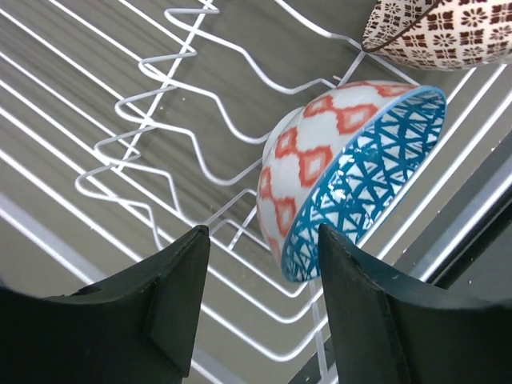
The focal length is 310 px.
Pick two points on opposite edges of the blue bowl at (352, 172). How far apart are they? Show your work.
True size: about 8.7 cm
Edge pixels: (269, 246), (397, 83)
Apparent size = sqrt((397 - 269)^2 + (246 - 83)^2) = 207 px
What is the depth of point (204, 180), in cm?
26.1
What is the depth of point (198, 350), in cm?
27.7
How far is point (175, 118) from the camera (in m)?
0.258
